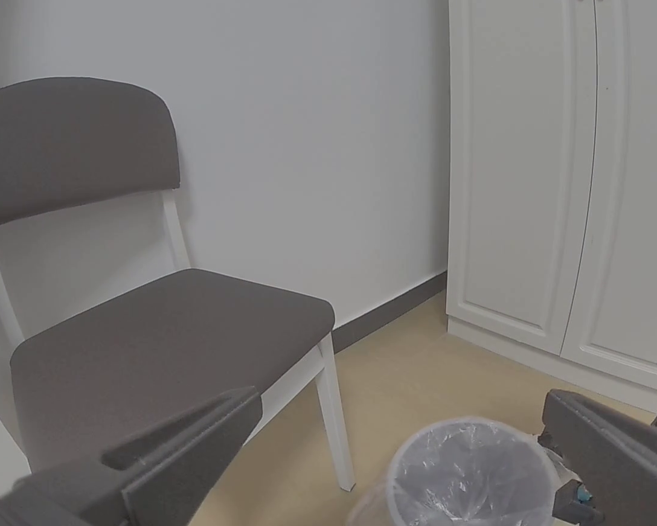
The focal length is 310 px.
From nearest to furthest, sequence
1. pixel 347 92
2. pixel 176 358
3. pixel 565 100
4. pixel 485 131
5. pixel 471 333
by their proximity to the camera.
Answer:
1. pixel 176 358
2. pixel 565 100
3. pixel 485 131
4. pixel 347 92
5. pixel 471 333

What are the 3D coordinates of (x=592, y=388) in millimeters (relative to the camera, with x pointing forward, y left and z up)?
(640, -711, -372)

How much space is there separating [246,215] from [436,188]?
761 millimetres

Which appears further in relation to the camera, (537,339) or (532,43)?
(537,339)

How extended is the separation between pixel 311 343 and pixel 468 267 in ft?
2.189

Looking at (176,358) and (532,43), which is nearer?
(176,358)

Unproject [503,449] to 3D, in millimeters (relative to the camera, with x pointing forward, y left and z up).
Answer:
(383, -249, -289)

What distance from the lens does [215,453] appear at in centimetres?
7.6

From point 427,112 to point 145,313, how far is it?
3.440 feet

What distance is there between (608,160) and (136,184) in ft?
3.076

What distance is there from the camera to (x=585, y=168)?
1.711 ft

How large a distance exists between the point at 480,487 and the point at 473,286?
61.0cm

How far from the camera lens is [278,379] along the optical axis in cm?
34.2

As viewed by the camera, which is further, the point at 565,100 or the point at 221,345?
the point at 565,100

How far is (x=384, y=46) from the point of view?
0.828 metres

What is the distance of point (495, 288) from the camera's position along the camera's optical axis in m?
0.820

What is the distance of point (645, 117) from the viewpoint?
1.242ft

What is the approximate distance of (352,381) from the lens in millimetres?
896

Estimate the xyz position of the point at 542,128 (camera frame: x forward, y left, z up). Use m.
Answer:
(0.576, -0.490, 0.318)

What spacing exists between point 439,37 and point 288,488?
4.783ft

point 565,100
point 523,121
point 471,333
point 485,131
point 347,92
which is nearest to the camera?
point 565,100

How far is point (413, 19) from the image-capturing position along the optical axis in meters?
0.856

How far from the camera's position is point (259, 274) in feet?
2.647
